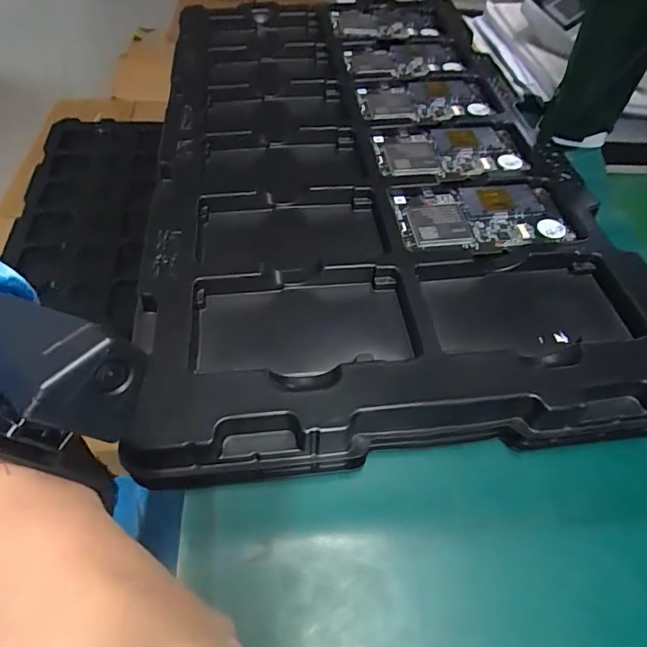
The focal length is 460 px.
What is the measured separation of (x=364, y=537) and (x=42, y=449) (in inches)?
6.17

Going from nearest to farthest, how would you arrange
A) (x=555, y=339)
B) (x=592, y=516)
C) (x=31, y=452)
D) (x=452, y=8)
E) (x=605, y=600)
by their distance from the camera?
(x=31, y=452), (x=605, y=600), (x=592, y=516), (x=555, y=339), (x=452, y=8)

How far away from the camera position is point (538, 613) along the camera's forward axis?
0.217m

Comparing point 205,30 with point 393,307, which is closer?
point 393,307

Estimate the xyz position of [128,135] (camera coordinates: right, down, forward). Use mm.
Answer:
(-387, -373, 913)

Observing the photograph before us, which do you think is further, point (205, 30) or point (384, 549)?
point (205, 30)

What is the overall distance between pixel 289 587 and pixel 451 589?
7.8 cm

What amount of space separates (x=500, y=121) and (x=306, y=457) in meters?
0.360

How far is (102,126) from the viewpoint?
0.915 m

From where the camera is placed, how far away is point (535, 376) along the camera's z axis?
0.850 feet

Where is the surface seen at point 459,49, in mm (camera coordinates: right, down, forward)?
(152, -305, 514)

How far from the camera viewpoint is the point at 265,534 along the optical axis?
231mm

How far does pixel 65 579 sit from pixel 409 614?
6.30 inches

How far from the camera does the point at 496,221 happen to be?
0.344 m

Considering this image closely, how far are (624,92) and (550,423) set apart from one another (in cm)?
31.6

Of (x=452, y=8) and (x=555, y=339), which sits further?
(x=452, y=8)

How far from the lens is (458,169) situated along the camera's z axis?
385mm

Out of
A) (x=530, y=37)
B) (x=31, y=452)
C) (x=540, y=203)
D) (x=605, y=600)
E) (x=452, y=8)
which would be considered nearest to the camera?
(x=31, y=452)

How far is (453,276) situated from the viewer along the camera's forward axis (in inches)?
12.55

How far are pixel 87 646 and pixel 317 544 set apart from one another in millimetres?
140

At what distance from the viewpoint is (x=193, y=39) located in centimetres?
59.9

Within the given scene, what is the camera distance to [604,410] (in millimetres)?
259

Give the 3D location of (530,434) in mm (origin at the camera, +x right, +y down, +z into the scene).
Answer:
(116, 62, 257)
